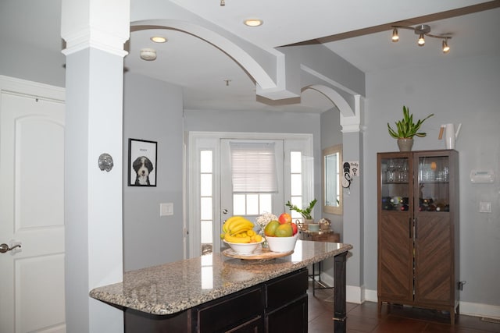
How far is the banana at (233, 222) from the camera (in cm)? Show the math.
Endpoints: (222, 230), (242, 216)
Physical span ≈ 15.3 cm
Span in pixels = √((242 - 222)² + (230 - 216)²) = 24 px
Focal length ≈ 430 px
Depth = focal length · physical span / span in pixels = 430 · 15.3 / 24 = 274.1 cm
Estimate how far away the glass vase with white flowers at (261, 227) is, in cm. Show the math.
Endpoints: (274, 214), (263, 246)
Physical span ≈ 22.6 cm
Span in pixels = √((274 - 263)² + (246 - 214)²) = 34 px
Depth = focal length · physical span / span in pixels = 430 · 22.6 / 34 = 285.8 cm
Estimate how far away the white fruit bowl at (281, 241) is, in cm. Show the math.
Endpoints: (266, 241), (297, 238)
Physical span ≈ 20.0 cm
Span in pixels = √((297 - 266)² + (241 - 238)²) = 31 px
Depth = focal length · physical span / span in pixels = 430 · 20.0 / 31 = 277.4 cm
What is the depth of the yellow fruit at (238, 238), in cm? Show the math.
Endpoints: (223, 238), (250, 238)
Physical span ≈ 16.3 cm
Span in pixels = 250 - 223 = 27 px
Depth = focal length · physical span / span in pixels = 430 · 16.3 / 27 = 259.6 cm
